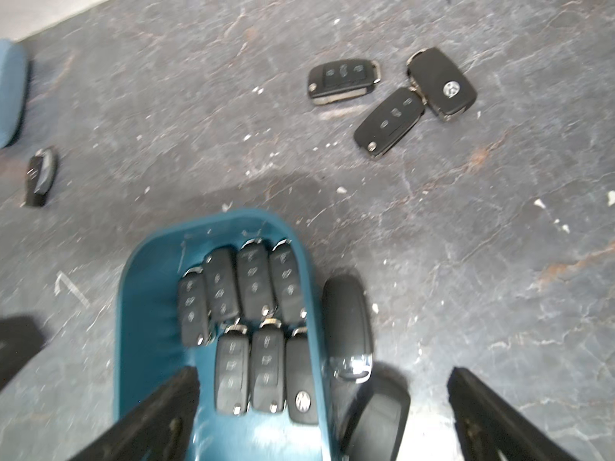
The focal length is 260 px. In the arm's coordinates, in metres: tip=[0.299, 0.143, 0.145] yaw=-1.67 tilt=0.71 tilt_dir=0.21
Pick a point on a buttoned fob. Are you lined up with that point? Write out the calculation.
Buttoned fob: at (344, 79)
Where the gripper would land if lowered straight down: (365, 329)
Gap right in the picture ≈ -0.013 m
Gap up in the picture ≈ 0.211 m
Picture right, in the arm's axes = (cos(yaw), sin(yaw)) = (cos(-1.67), sin(-1.67)) = (-0.099, -0.995)
Picture up, in the arm's axes = (-sin(yaw), cos(yaw)) = (0.995, -0.099)
Move = gap right · picture right + gap up · picture up = -0.013 · (-0.099, -0.995) + 0.211 · (0.995, -0.099) = (0.211, -0.008) m
Goal = tip + move = (0.299, 0.143) + (0.211, -0.008) = (0.510, 0.135) m
Distance to move = √(0.211² + (-0.008)²) = 0.211 m
Lined up (within 0.02 m)? 0.211 ≥ 0.02, so no
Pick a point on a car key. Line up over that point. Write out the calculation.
Car key: at (439, 80)
Where the gripper would land if lowered straight down: (365, 329)
Gap right in the picture ≈ 0.070 m
Gap up in the picture ≈ 0.196 m
Picture right, in the arm's axes = (cos(yaw), sin(yaw)) = (cos(-1.67), sin(-1.67)) = (-0.099, -0.995)
Picture up, in the arm's axes = (-sin(yaw), cos(yaw)) = (0.995, -0.099)
Move = gap right · picture right + gap up · picture up = 0.070 · (-0.099, -0.995) + 0.196 · (0.995, -0.099) = (0.188, -0.089) m
Goal = tip + move = (0.299, 0.143) + (0.188, -0.089) = (0.487, 0.054) m
Distance to move = √(0.188² + (-0.089)²) = 0.208 m
Already lined up (within 0.02 m)? 0.208 ≥ 0.02, so no
